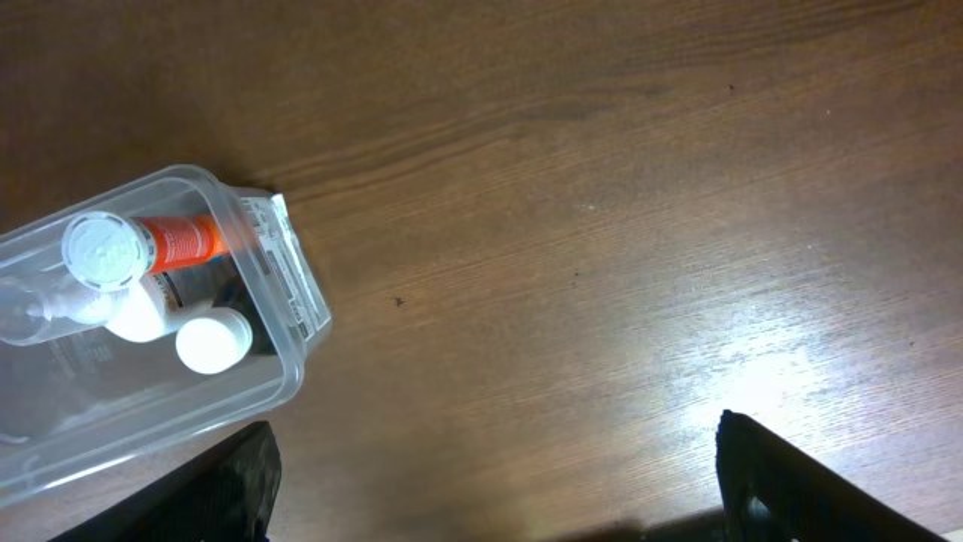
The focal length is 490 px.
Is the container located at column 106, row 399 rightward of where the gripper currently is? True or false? False.
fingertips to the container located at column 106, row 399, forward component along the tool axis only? About 220 mm.
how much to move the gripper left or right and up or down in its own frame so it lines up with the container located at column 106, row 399 285 mm left, 172 mm down.
